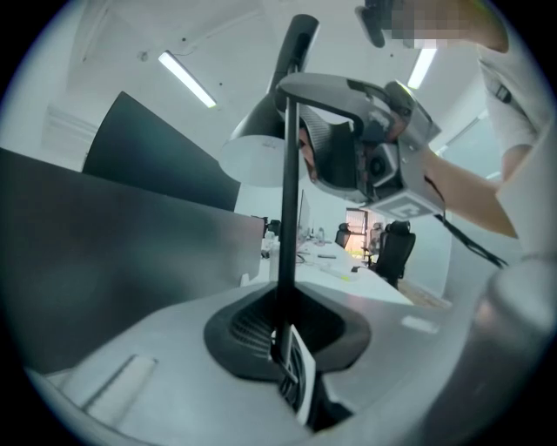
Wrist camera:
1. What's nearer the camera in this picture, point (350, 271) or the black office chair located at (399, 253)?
point (350, 271)
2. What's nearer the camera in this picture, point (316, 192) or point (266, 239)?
point (266, 239)
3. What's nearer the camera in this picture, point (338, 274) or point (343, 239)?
point (338, 274)
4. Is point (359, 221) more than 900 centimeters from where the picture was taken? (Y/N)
N
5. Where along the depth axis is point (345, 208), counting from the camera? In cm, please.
404 centimeters
